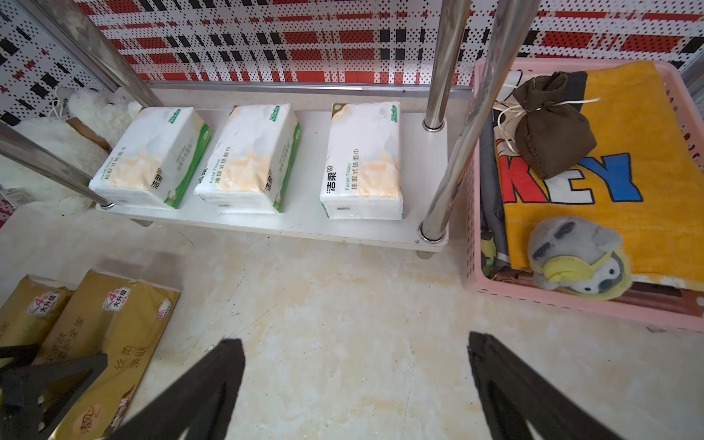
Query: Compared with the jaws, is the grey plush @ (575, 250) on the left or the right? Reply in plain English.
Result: The side of the gripper that the grey plush @ (575, 250) is on is the right.
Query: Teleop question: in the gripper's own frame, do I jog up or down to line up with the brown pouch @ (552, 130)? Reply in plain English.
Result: For pointing at the brown pouch @ (552, 130), the required vertical shift in gripper coordinates is up.
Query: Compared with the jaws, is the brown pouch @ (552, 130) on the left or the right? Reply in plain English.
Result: The side of the gripper that the brown pouch @ (552, 130) is on is the right.
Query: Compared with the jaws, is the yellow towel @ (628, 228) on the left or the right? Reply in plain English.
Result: The side of the gripper that the yellow towel @ (628, 228) is on is the right.
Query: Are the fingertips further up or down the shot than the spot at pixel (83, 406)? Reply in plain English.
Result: The fingertips are further up in the shot.
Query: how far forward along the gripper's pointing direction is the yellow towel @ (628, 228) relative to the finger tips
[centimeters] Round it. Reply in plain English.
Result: Measured along the approach axis, the fingertips are short of the yellow towel @ (628, 228) by 16 centimeters.
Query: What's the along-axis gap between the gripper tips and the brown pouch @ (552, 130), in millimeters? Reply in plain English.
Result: The approach-axis offset between the TCP and the brown pouch @ (552, 130) is 234 millimeters.
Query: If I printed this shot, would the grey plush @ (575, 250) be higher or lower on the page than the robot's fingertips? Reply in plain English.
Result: The grey plush @ (575, 250) is higher in the shot.
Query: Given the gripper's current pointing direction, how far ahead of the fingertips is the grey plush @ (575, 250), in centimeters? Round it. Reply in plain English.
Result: The gripper's remaining advance to be level with the grey plush @ (575, 250) is 12 centimeters.
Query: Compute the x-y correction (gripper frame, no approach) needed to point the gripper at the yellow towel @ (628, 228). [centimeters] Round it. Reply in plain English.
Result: In the end effector's frame, pointing the fingers straight at the yellow towel @ (628, 228) calls for a shift of 28 centimeters to the right and 4 centimeters down.
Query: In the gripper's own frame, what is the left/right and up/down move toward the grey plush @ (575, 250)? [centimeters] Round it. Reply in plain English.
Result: The alignment correction needed for the grey plush @ (575, 250) in the tool frame is 19 centimeters to the right and 3 centimeters down.
